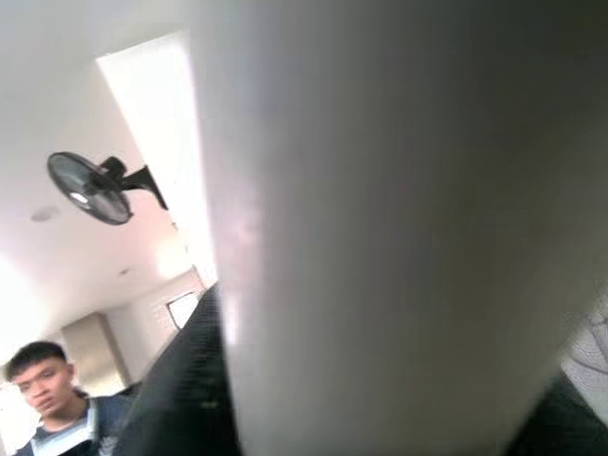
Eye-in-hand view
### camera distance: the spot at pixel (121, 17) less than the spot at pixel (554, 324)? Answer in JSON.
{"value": false}

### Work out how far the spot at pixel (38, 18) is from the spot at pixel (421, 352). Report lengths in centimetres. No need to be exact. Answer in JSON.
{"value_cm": 101}

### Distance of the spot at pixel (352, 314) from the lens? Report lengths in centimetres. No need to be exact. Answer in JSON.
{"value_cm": 6}

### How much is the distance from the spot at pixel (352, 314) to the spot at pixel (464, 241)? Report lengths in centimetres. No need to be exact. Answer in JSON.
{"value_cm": 2}

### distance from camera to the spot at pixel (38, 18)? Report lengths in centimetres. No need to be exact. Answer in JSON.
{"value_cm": 80}

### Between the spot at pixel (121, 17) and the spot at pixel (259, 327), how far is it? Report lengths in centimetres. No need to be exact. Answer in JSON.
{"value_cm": 96}

